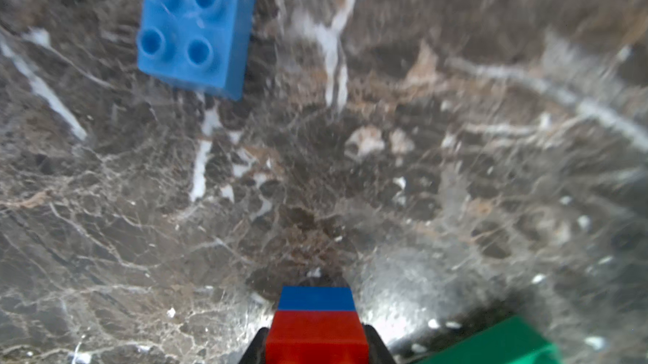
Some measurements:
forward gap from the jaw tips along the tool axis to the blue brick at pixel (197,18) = 1.4 inches
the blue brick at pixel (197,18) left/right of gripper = left
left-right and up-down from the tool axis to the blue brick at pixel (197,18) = 1.5 inches to the left, then 4.0 inches up
